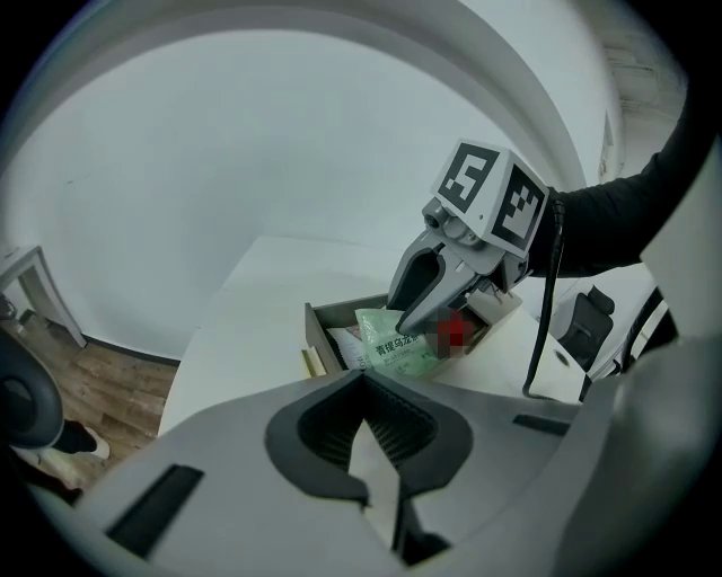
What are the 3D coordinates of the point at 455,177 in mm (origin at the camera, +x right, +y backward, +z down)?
(80, -119, -94)

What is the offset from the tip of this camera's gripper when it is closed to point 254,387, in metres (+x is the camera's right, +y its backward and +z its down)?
(-0.108, -0.021, 0.040)

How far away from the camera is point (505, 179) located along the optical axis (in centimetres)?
7.8

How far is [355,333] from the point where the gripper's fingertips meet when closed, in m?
0.086

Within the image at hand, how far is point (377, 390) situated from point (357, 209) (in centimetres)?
46.6

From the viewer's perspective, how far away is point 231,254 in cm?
42.8

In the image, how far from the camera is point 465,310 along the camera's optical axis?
0.224 metres

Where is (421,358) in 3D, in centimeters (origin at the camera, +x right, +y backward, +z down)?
(7.1, -18.8, 8.5)

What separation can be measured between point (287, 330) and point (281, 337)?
0.012m

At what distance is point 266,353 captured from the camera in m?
0.165

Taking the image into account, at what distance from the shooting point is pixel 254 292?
0.774 feet

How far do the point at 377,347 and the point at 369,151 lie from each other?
463mm

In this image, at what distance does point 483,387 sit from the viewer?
0.604 ft

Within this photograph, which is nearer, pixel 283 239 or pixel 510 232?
pixel 510 232

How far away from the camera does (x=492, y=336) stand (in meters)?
0.285

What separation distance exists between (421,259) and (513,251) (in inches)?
4.05

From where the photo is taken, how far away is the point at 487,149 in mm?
85

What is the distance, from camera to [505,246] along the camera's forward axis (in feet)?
0.318

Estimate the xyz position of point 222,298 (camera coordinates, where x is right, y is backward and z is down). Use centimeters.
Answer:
(-20.1, -20.7, 1.5)

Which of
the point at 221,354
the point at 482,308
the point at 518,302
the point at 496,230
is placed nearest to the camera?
the point at 496,230

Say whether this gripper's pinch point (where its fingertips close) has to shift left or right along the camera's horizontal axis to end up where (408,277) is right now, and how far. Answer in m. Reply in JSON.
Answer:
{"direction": "right", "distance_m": 0.050}

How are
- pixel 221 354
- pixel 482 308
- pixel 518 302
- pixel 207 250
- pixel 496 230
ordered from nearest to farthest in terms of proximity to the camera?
pixel 496 230, pixel 221 354, pixel 482 308, pixel 518 302, pixel 207 250

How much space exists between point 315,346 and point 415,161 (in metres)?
0.528

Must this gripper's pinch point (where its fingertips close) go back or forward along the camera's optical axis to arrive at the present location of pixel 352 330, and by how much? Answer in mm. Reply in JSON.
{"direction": "forward", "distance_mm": 88}

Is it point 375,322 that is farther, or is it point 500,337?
point 500,337

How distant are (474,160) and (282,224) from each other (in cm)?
45.5

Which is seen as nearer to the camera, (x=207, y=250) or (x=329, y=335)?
(x=329, y=335)
